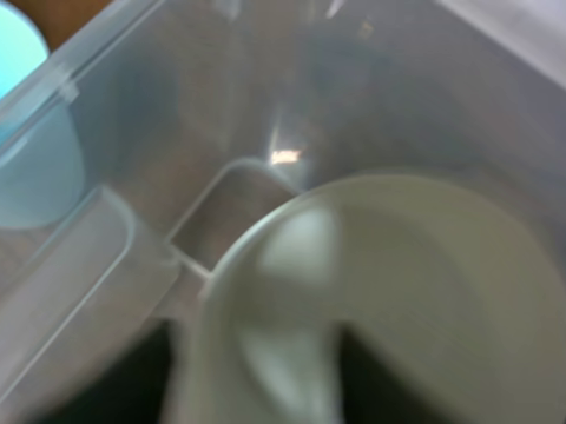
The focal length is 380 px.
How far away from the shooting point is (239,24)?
24.4 cm

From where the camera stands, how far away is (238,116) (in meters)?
0.226

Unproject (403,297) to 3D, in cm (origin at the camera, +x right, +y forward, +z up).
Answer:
(4.4, 14.6, -3.2)

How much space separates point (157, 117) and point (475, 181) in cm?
19.9

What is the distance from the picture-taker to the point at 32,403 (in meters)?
0.161

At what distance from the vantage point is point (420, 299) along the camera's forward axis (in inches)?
5.78

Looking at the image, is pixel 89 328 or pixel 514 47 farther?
pixel 514 47

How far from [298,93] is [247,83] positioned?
0.033 meters

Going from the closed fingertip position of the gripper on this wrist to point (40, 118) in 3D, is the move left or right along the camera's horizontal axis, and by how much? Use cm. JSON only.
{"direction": "left", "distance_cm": 3.6}

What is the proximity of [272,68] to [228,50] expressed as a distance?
30 mm

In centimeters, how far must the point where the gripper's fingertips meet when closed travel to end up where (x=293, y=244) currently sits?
5.1

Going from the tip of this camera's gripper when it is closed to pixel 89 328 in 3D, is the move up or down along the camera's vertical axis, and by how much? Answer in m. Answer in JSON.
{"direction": "down", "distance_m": 0.021}

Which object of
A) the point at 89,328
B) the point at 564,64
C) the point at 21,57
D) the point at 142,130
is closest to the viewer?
the point at 21,57

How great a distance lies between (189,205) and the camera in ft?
0.668

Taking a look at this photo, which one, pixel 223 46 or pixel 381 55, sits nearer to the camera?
pixel 223 46

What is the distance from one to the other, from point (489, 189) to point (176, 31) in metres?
0.220

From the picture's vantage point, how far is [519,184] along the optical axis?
25.7 centimetres

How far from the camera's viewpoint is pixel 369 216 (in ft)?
0.470

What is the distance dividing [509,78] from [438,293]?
0.210m

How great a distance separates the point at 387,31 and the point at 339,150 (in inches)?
4.01

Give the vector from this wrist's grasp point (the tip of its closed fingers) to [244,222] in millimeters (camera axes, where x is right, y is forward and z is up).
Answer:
(-13, 112, 29)

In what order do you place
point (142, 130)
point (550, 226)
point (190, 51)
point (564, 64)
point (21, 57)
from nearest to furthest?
point (21, 57)
point (142, 130)
point (190, 51)
point (550, 226)
point (564, 64)

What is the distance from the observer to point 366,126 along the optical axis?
0.800ft

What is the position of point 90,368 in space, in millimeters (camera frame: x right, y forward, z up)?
(-90, 171, -73)

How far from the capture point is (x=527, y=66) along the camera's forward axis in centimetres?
28.8

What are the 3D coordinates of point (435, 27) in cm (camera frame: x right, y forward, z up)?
(10.8, 28.0, 13.2)

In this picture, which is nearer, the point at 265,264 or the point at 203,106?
the point at 265,264
